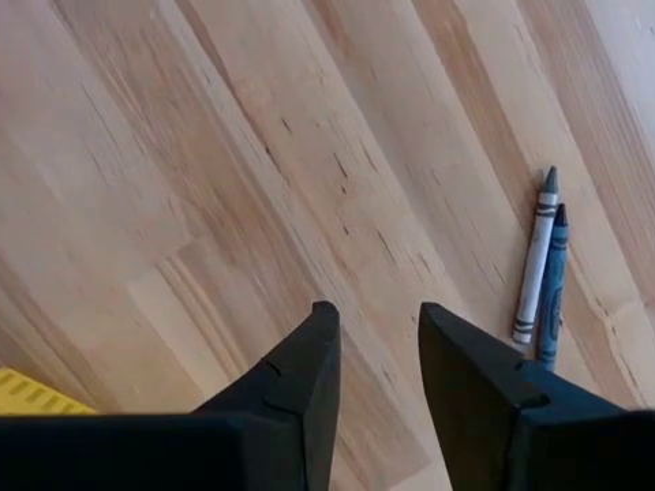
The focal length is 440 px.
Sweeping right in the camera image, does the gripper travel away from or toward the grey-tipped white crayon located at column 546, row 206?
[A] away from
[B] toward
B
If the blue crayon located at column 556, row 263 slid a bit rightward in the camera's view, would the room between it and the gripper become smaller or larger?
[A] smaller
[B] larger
B
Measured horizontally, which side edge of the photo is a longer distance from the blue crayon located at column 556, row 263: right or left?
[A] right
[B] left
B
